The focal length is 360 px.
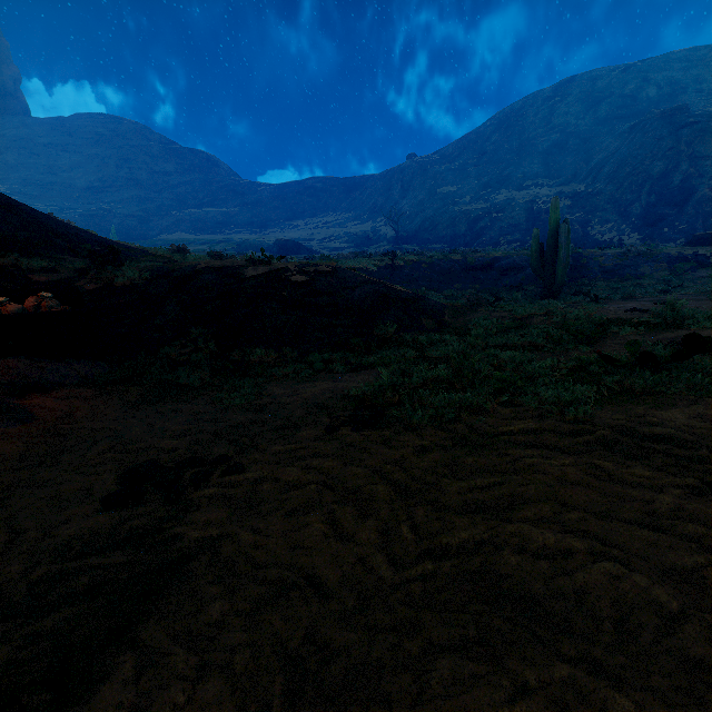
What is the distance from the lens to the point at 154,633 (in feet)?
4.00

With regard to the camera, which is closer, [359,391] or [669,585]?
[669,585]

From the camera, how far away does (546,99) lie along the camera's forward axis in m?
74.5

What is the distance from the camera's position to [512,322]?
28.0 feet

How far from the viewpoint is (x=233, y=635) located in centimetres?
116

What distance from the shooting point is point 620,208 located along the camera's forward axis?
3947 cm

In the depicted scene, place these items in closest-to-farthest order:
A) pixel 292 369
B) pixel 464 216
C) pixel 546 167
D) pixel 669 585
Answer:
pixel 669 585 → pixel 292 369 → pixel 464 216 → pixel 546 167

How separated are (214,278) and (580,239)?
41.1 meters

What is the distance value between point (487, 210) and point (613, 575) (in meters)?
57.1

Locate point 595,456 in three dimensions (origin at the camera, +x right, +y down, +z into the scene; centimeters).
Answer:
(144, 61, 214)

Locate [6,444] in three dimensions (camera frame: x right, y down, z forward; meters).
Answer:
(-3.20, 0.81, 3.26)

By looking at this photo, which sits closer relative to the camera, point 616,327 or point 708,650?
point 708,650

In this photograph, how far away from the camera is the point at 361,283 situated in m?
9.09

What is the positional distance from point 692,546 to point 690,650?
1.70 feet

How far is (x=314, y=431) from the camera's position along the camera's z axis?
3.05 m

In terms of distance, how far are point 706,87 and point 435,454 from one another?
276ft

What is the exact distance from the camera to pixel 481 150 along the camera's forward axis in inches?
3009

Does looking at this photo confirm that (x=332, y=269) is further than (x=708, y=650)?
Yes

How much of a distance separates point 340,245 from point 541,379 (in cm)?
6344

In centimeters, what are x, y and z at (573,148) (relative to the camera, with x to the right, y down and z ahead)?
(3664, -3495, 5997)

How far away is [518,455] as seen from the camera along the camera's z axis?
2232mm

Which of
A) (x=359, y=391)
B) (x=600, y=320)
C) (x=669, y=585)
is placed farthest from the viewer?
(x=600, y=320)

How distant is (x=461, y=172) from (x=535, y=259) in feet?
213
